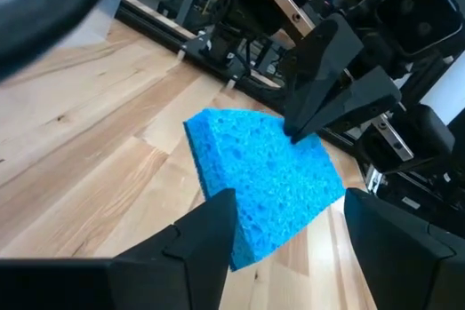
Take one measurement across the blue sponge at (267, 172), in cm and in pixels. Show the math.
Actual span ~ 6.3 cm
Edge pixels: (244, 110), (291, 237)
Span in pixels = sqrt((291 - 244)**2 + (237 - 110)**2) = 135 px
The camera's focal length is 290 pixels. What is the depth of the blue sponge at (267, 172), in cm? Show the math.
Distance from the camera = focal length * actual span / span in pixels = 290 * 6.3 / 135 = 13.5 cm
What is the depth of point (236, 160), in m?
0.123
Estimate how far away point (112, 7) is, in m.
0.398
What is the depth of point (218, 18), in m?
0.504
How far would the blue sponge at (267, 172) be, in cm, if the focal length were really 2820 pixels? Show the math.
Distance from the camera = focal length * actual span / span in pixels = 2820 * 6.3 / 135 = 131.6 cm
